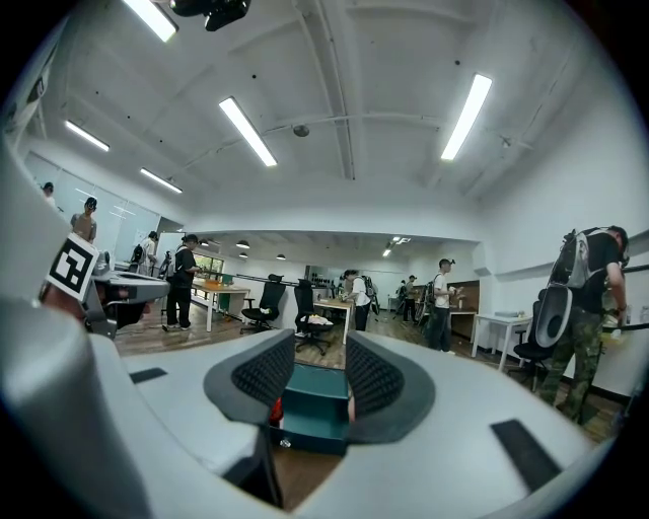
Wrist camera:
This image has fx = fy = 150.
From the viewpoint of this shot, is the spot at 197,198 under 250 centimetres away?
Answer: no
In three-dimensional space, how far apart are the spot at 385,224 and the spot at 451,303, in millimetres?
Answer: 3091 millimetres
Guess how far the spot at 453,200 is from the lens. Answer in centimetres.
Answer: 246 centimetres
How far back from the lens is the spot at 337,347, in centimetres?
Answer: 253 centimetres
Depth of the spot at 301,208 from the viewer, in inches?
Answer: 128 inches
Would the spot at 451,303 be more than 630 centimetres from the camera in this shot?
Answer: no
